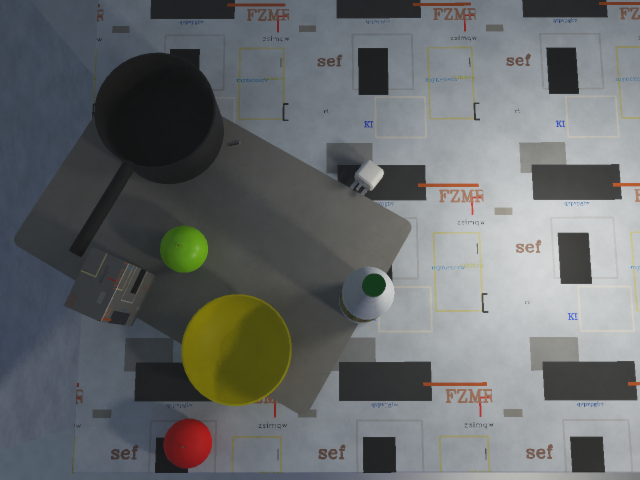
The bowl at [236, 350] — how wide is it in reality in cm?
Approximately 18 cm
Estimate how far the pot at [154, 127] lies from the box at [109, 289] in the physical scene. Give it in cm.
Approximately 35 cm
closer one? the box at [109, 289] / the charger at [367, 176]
The box
